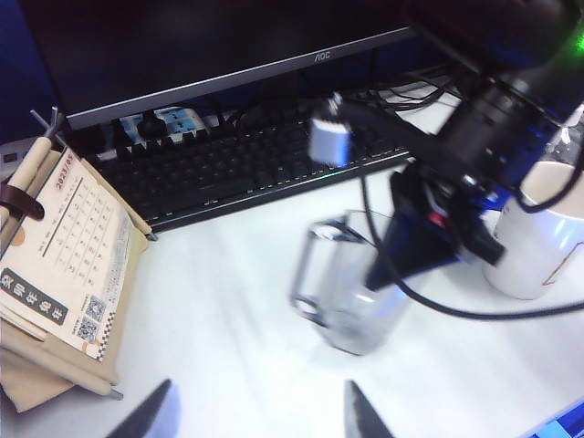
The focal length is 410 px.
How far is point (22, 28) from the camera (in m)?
0.511
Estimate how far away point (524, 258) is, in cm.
40.0
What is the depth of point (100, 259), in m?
0.385
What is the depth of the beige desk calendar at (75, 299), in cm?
36.7
